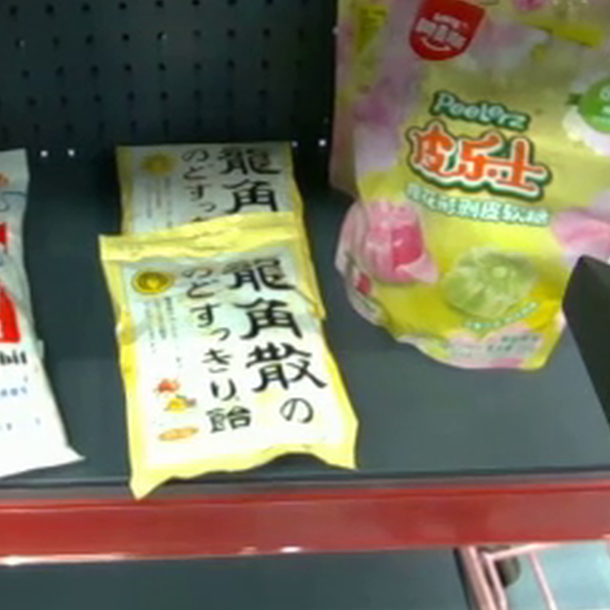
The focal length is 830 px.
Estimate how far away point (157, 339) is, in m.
0.470
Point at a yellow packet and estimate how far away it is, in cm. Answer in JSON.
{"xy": [233, 381], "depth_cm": 45.3}
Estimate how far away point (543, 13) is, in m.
0.474
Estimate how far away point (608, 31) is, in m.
0.470
